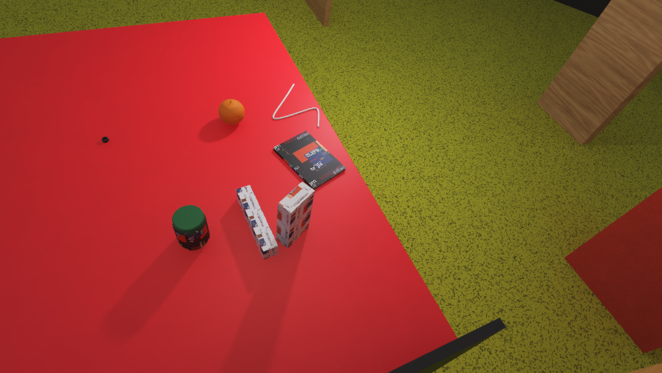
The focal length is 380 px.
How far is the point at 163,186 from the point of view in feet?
3.319

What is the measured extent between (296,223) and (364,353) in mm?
324

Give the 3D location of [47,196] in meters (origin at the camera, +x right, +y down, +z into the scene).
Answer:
(-0.708, 0.025, 0.949)

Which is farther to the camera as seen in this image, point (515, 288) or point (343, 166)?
point (515, 288)

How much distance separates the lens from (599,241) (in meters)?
1.620

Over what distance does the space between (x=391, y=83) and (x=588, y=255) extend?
56.58 inches

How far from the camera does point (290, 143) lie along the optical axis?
1.152m

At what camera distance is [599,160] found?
2.264 metres

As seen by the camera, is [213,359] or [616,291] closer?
[213,359]

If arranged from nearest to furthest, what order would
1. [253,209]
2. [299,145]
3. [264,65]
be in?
1. [253,209]
2. [299,145]
3. [264,65]

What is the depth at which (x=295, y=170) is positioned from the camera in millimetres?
1095

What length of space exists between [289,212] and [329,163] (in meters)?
0.338

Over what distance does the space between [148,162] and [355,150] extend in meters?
1.186

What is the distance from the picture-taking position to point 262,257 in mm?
924

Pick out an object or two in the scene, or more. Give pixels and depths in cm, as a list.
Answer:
- box (294, 214): 84.5 cm
- jar (190, 227): 84.4 cm

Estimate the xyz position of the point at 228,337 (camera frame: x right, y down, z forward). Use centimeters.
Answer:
(-21.8, 32.2, 80.8)

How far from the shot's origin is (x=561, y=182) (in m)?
2.109

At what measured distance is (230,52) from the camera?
54.96 inches
